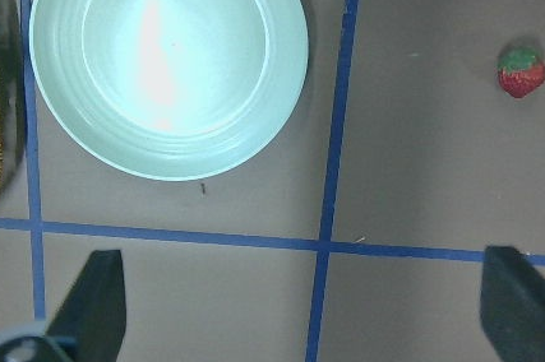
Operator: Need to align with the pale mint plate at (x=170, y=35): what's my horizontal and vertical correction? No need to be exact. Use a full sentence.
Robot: The horizontal and vertical correction to target the pale mint plate is 0.08 m to the left and 0.04 m up.
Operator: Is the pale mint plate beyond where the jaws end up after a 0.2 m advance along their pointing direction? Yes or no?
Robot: yes
